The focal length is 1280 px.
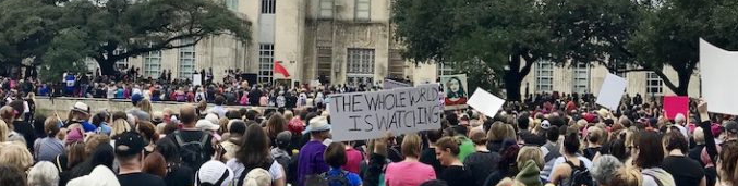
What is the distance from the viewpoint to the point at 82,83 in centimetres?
5773

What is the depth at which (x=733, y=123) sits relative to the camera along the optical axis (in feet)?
42.2

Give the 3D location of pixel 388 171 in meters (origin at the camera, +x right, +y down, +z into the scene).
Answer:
(0.15, 0.62, 10.06)

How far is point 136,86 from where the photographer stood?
55705 mm

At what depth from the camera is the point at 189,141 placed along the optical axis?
39.4 ft

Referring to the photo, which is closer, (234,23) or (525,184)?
(525,184)

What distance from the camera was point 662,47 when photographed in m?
43.1

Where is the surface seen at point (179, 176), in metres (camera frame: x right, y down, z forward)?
(-1.43, 0.63, 9.69)

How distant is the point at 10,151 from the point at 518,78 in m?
50.8

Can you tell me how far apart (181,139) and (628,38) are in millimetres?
47025

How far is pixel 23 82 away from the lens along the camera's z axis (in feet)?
184

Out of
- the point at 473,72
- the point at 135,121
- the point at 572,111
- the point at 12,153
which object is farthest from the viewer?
the point at 473,72

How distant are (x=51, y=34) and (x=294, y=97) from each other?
22.9 metres

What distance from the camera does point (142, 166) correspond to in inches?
360

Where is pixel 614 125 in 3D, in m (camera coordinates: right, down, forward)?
(3.21, 0.43, 16.68)

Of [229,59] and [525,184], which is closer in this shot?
[525,184]

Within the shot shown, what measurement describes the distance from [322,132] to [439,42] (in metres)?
47.6

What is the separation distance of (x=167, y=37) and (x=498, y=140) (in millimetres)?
59906

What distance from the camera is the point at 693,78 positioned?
7626 cm

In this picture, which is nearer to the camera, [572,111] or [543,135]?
[543,135]

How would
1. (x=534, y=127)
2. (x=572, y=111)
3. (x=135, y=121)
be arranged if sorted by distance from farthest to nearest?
(x=572, y=111)
(x=534, y=127)
(x=135, y=121)

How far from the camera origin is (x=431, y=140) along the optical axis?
1250 cm

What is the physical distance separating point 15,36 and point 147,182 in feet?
197
